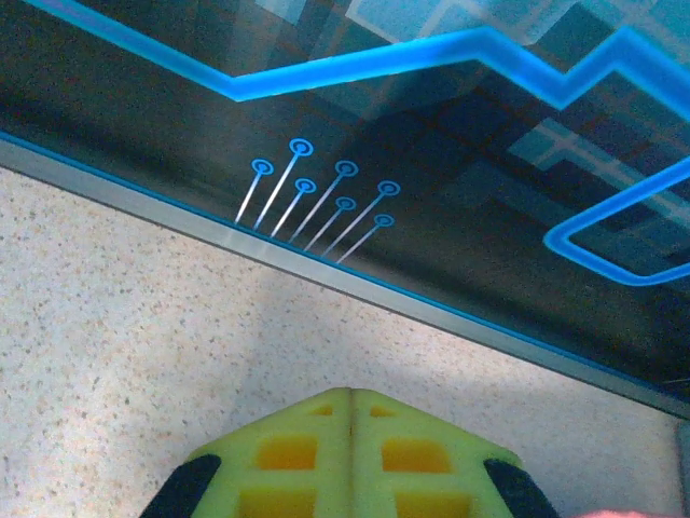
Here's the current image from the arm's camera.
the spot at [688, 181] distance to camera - 26.5 cm
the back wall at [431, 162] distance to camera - 29.1 cm
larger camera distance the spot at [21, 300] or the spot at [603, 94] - The spot at [21, 300]
